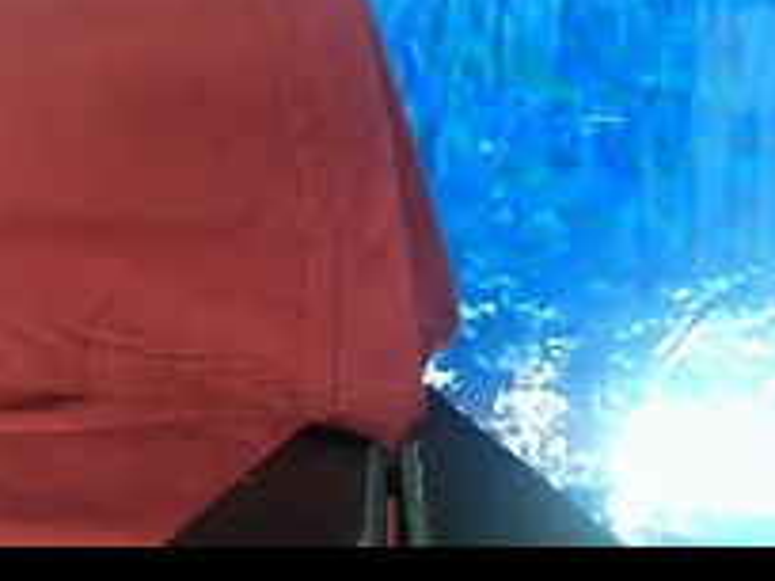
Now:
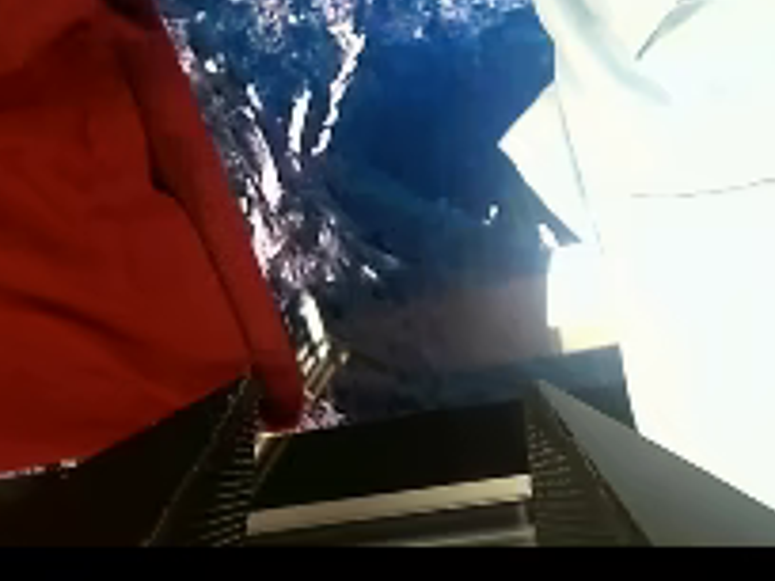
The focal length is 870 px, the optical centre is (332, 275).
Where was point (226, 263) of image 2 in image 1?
out of view
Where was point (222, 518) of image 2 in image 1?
on the gripper
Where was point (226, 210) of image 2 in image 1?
out of view
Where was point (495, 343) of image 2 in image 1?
out of view
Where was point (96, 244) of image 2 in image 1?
out of view
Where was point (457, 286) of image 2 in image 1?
out of view
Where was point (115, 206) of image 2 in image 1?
out of view
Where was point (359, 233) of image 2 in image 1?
out of view
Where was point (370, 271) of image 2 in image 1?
out of view
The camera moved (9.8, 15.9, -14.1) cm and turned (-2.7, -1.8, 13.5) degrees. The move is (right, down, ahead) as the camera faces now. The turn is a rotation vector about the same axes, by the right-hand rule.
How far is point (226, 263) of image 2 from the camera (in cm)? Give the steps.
In image 1: out of view, so can't triangulate
Depth ≈ 41.3 cm
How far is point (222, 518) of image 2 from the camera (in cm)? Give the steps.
In image 1: it moves with the camera, so can't triangulate
Depth ≈ 14.7 cm
